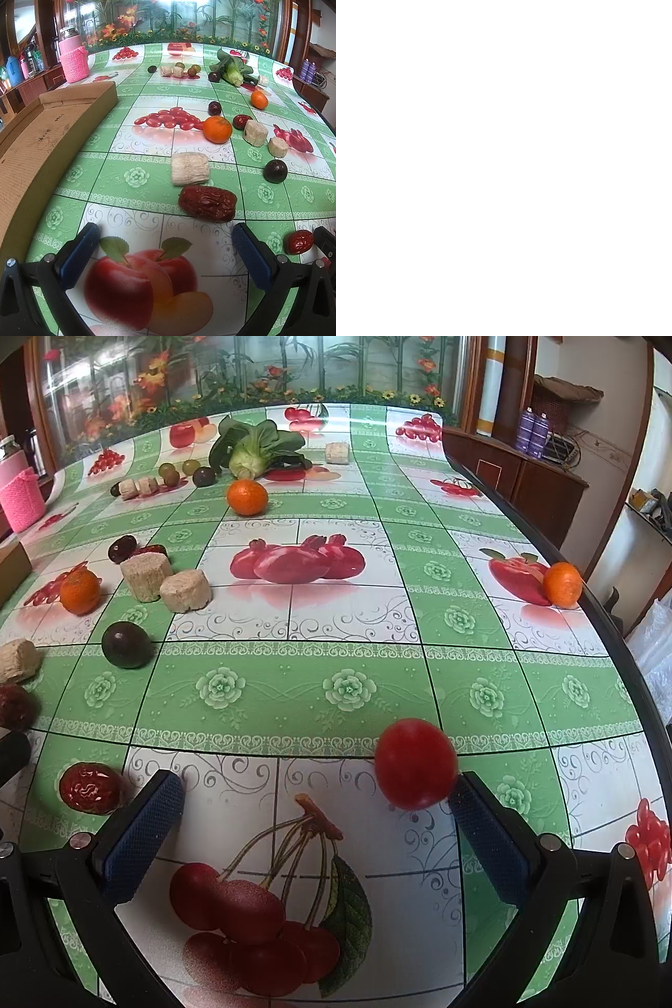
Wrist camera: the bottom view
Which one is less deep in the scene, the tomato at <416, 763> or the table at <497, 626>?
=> The tomato.
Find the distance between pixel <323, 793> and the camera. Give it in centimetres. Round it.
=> 11 centimetres.
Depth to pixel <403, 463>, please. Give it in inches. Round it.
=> 15 inches.
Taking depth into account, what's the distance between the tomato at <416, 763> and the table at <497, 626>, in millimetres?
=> 119 millimetres.
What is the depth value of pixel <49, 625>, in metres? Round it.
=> 0.16 metres.
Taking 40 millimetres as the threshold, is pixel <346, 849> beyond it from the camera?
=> Yes.
